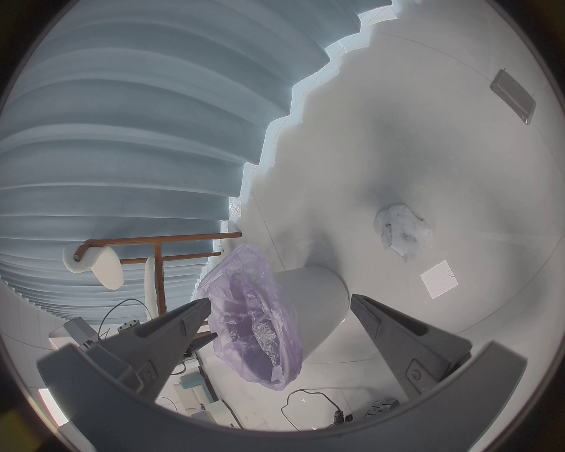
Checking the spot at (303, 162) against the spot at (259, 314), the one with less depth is the spot at (259, 314).
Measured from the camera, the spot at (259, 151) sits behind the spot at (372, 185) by 0.263 m.
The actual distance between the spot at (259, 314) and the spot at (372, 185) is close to 0.333 m.
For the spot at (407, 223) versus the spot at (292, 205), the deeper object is the spot at (292, 205).
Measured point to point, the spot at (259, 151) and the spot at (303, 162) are 0.216 m apart.
